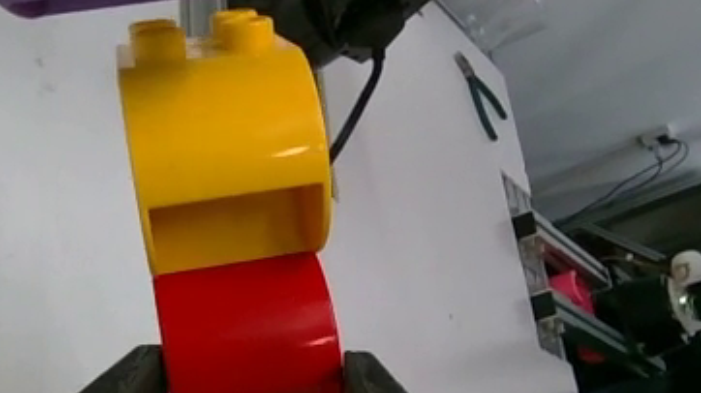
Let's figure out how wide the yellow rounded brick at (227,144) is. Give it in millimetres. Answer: I'd estimate 32 millimetres.
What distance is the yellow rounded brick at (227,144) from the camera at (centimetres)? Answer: Around 12.2 centimetres.
